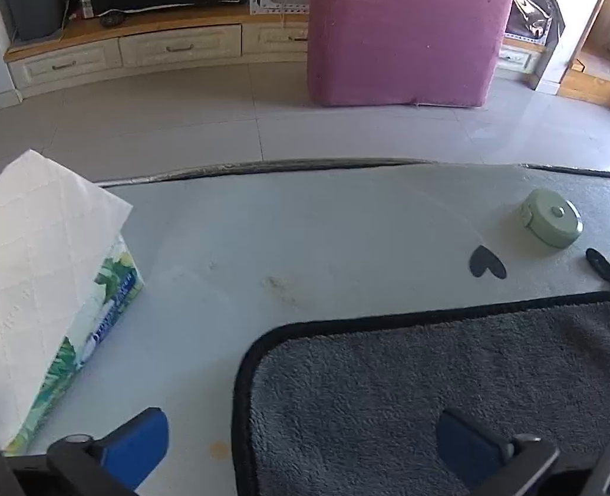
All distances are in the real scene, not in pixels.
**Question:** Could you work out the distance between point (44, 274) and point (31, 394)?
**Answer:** Estimated: 5 centimeters.

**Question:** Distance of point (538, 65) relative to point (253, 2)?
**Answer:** Roughly 140 centimeters.

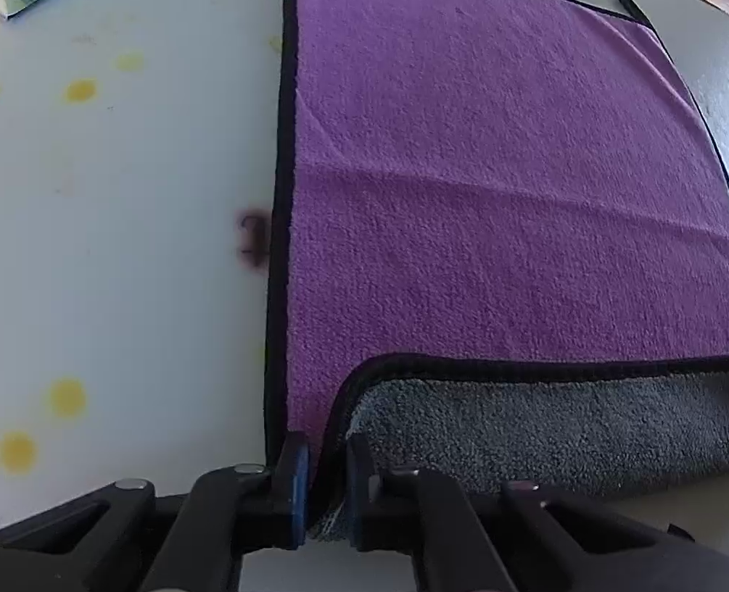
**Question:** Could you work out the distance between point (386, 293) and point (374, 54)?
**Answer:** Estimated: 13 centimeters.

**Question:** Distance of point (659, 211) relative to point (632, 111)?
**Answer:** Roughly 7 centimeters.

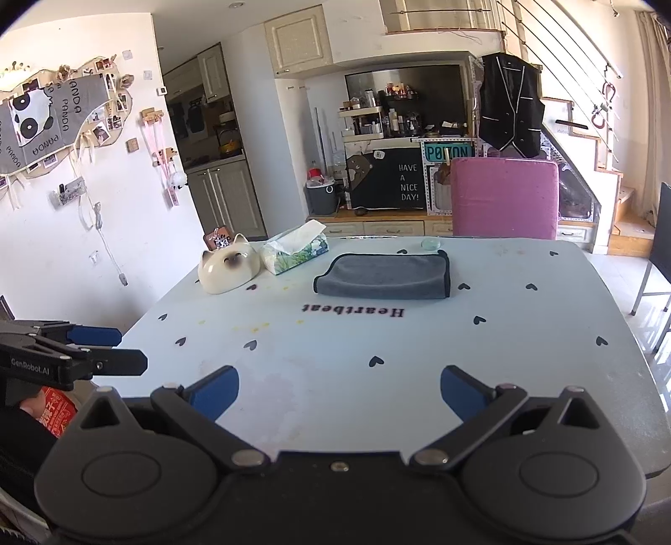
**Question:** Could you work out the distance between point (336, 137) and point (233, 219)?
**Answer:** Estimated: 124 centimeters.

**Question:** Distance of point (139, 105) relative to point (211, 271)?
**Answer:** Roughly 103 centimeters.

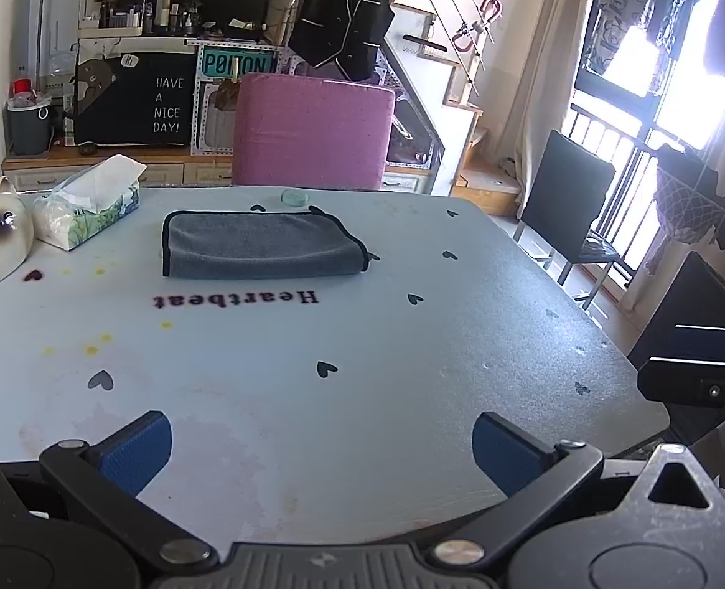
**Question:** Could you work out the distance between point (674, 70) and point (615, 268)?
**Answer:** Estimated: 130 centimeters.

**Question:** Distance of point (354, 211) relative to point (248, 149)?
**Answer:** Roughly 128 centimeters.

